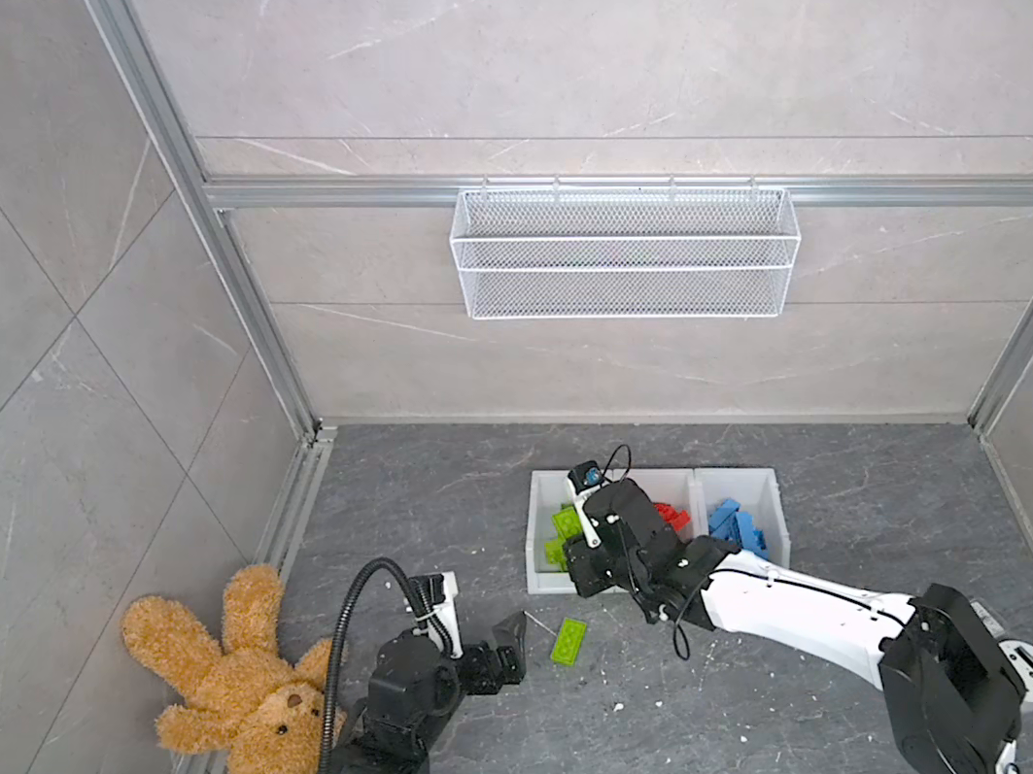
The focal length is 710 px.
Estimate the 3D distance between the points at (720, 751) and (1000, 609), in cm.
45.8
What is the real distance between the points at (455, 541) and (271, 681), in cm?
31.8
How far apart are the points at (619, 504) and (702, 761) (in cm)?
38.4
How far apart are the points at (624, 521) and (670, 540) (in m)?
0.056
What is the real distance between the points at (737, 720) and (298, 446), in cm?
88.7
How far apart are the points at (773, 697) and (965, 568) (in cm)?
37.6
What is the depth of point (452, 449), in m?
1.200
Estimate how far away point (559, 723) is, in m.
0.899
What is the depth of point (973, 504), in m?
1.126
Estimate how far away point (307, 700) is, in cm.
82.0
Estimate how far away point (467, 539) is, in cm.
108.1
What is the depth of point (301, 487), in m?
1.185
